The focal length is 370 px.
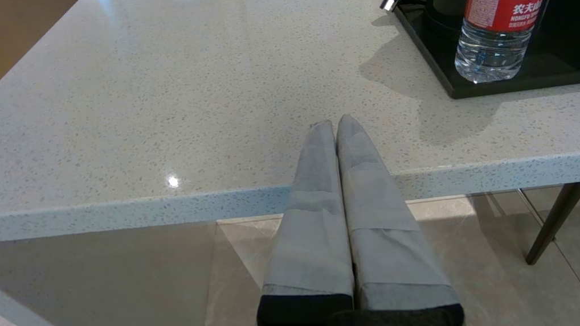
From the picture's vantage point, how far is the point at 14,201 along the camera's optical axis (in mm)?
352

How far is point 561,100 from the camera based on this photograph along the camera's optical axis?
361mm

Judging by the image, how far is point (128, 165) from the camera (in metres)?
0.366

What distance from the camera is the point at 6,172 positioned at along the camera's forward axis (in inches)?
15.03

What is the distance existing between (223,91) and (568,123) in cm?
35.7

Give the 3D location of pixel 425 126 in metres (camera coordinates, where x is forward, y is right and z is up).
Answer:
(0.356, 0.133, 0.035)

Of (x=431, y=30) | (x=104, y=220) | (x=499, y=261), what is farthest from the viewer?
(x=499, y=261)

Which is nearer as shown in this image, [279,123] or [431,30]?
[279,123]

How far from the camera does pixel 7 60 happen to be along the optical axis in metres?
2.005

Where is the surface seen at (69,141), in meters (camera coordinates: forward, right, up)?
(0.404, -0.235, 0.023)

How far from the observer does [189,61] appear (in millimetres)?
496

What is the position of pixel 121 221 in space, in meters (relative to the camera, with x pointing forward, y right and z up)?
(0.353, -0.157, -0.054)

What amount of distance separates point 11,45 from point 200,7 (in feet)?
6.653

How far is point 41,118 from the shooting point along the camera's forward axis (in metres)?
0.442

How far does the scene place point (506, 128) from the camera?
1.124 feet

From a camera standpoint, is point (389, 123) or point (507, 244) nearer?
point (389, 123)

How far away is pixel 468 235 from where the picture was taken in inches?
50.01

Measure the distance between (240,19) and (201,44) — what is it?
8.4 cm

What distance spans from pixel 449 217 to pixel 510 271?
253mm

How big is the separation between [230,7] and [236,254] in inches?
38.80

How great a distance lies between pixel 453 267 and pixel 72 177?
1.166 meters

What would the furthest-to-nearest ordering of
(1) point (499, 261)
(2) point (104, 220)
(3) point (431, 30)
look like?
(1) point (499, 261) > (3) point (431, 30) > (2) point (104, 220)

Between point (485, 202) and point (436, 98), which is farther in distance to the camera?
point (485, 202)
